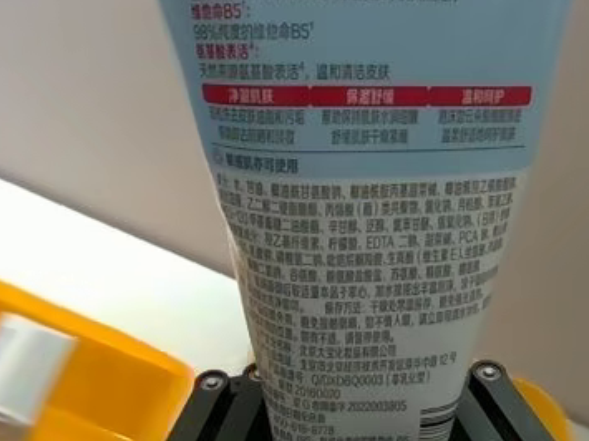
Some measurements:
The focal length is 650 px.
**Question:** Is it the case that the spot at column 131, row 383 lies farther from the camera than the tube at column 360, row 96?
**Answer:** yes

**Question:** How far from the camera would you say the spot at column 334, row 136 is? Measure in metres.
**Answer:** ~0.089m

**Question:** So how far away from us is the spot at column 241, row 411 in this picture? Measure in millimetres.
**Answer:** ~141mm

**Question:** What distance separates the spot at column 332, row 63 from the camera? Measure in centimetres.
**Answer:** ~8.4cm

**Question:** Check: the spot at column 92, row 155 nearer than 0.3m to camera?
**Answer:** no

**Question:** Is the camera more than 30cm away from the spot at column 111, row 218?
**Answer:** yes

